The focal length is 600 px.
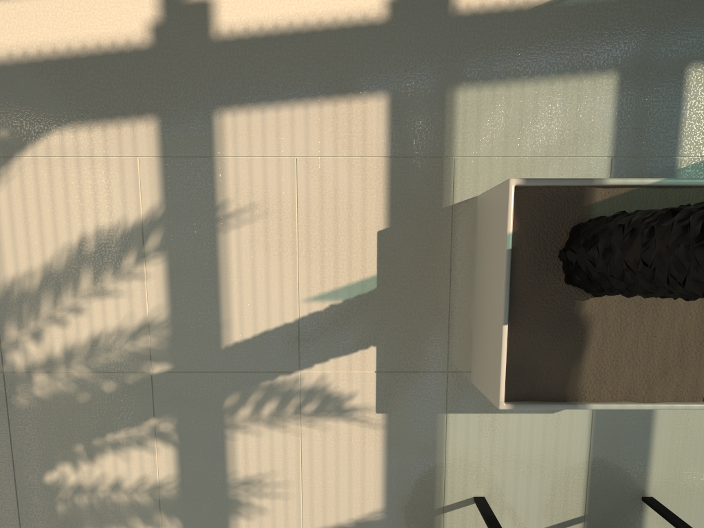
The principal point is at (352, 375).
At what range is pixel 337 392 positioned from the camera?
334 centimetres

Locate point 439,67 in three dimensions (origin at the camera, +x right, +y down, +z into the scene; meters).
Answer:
(0.44, -1.56, 3.04)

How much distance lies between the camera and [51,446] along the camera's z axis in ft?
11.2

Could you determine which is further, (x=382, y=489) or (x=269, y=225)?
(x=382, y=489)

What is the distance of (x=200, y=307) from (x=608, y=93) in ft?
7.85

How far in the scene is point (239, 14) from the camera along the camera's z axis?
2.99 meters

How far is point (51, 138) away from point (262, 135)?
1.09 meters

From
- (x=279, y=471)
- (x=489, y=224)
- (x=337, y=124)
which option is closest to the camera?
(x=489, y=224)

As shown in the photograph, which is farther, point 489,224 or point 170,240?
point 170,240

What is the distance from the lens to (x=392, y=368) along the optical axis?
10.9 ft

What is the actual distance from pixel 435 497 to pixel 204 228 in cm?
197

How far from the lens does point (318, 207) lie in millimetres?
3160

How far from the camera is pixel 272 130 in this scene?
122 inches

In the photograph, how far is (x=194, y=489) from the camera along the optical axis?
3446 millimetres

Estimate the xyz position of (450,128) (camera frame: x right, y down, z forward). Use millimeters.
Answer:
(508, -1271, 3089)

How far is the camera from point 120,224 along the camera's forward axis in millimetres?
3177

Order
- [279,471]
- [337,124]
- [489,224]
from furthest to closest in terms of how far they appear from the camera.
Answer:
[279,471] > [337,124] > [489,224]

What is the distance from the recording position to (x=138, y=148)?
3.11 meters

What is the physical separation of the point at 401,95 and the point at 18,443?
282 centimetres

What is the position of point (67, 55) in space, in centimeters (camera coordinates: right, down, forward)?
(-143, -162, 302)

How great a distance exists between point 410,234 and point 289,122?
85cm

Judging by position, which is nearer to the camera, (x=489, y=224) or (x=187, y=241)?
(x=489, y=224)

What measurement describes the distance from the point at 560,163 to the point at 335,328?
4.78 ft
